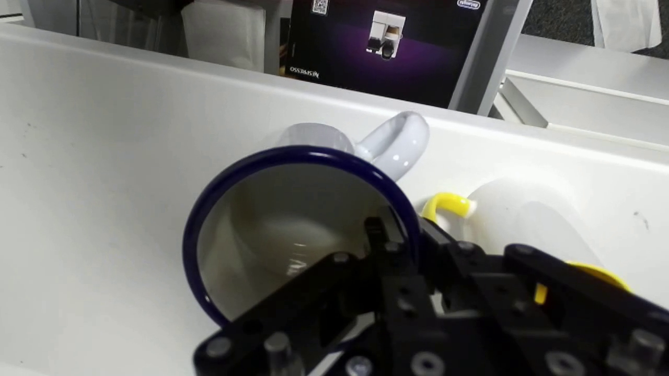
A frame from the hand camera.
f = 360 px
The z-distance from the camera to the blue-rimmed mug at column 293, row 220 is 0.201 m.
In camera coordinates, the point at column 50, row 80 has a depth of 0.305 m.
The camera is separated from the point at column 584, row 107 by 0.368 m.
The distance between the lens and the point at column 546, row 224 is 0.223 m.
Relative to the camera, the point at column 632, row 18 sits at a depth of 0.930 m.
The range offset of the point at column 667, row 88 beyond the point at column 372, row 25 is 0.122 m.
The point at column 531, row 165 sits 0.263 m from the camera.
